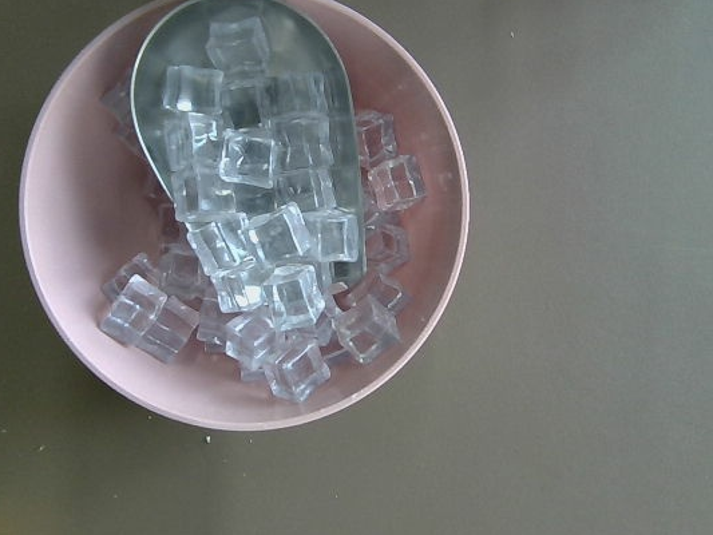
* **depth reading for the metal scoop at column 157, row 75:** 270 mm.
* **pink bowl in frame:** Yes.
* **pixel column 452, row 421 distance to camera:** 378 mm.
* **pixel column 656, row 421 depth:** 387 mm.
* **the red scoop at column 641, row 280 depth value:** Red scoop not visible.
